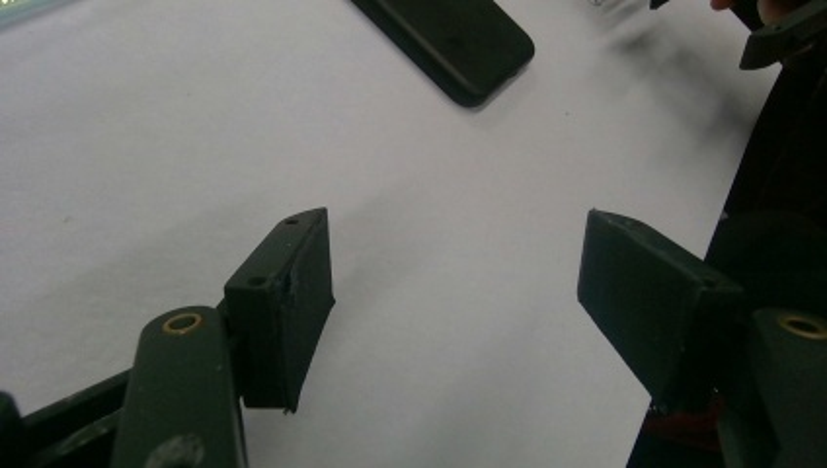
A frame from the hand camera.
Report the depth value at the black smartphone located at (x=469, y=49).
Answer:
21.0 centimeters or so.
